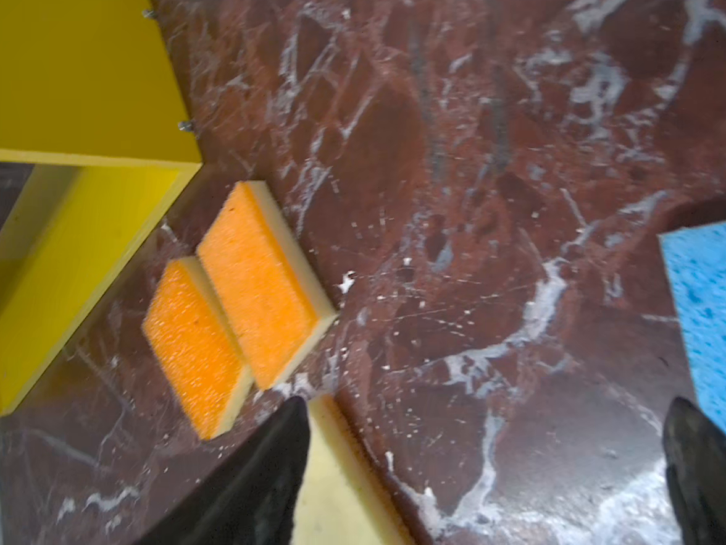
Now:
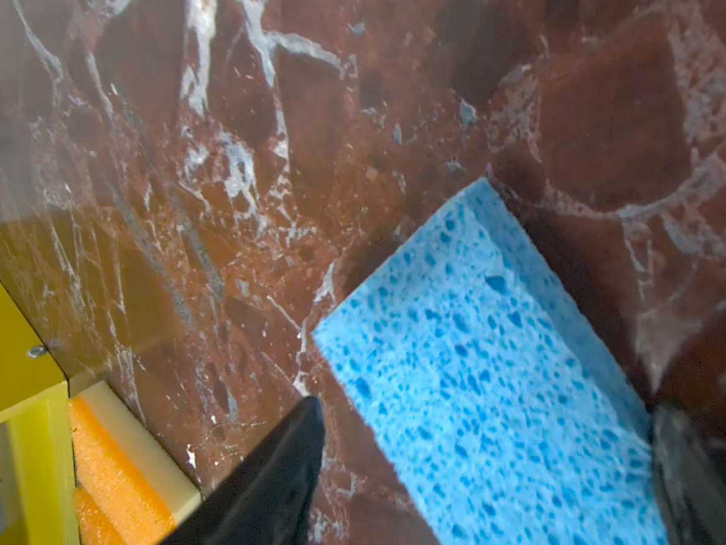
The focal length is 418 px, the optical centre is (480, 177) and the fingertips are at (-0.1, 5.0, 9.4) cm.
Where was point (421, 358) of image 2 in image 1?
out of view
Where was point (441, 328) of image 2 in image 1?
out of view
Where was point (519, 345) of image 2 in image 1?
out of view
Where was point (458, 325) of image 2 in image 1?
out of view
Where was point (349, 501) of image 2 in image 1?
[547, 375]
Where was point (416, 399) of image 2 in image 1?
out of view
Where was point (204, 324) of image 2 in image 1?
[456, 183]
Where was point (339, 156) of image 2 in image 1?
out of view
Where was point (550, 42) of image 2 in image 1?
out of view
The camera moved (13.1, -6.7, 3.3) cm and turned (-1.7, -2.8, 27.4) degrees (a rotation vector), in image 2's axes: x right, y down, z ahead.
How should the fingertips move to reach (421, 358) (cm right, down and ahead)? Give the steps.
In image 1: out of view, so can't triangulate
Estimated depth ≈ 10.9 cm
Right of the camera ≈ -1.5 cm
Down from the camera ≈ 4.4 cm
Offset = (right, down, depth) - fingertips = (-1.5, 4.4, 10.9) - (-0.1, 5.0, 9.4) = (-1.4, -0.6, 1.5) cm
Would closing now pinch that exact spot? no
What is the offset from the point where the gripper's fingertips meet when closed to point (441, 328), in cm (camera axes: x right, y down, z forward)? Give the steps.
In image 1: out of view, so can't triangulate
Estimated depth ≈ 10.3 cm
Right of the camera ≈ -1.0 cm
Down from the camera ≈ 3.5 cm
Offset = (right, down, depth) - fingertips = (-1.0, 3.5, 10.3) - (-0.1, 5.0, 9.4) = (-0.9, -1.5, 0.9) cm
Would closing now pinch that exact spot? maybe
